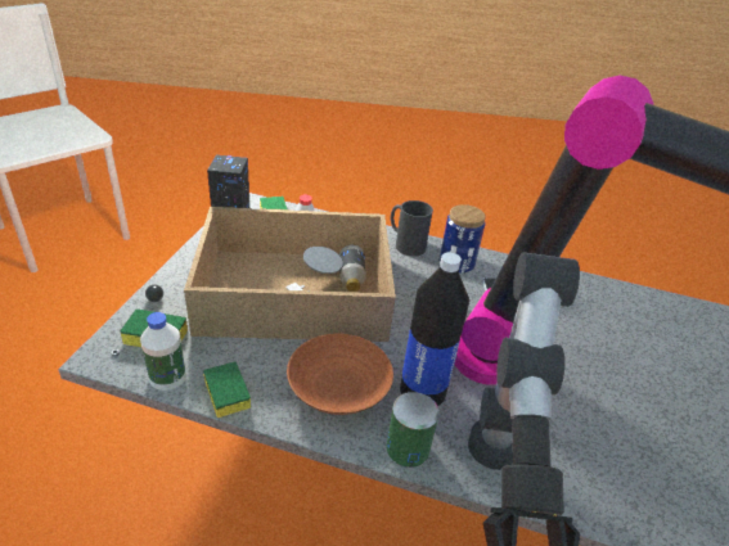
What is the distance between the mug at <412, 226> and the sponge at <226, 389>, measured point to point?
0.6 metres
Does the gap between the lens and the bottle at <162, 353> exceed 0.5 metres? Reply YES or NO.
YES
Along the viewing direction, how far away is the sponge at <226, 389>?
1.0 metres
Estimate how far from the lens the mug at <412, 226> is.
1.4 metres
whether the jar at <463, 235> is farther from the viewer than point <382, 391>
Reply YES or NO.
YES
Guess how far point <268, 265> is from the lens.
1.4 metres
